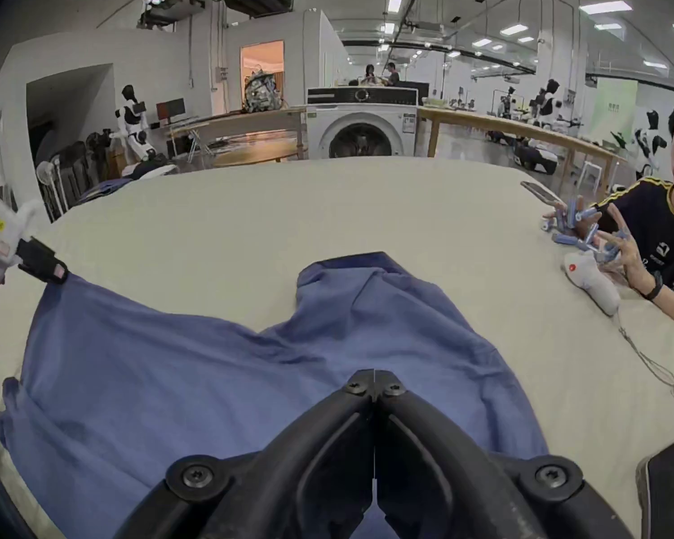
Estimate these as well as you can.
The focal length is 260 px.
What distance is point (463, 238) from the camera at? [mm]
397
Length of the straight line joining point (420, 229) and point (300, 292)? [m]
0.248
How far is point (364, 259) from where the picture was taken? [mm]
313
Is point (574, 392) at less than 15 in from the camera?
Yes.
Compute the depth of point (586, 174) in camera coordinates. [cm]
243.7
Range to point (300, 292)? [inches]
11.7
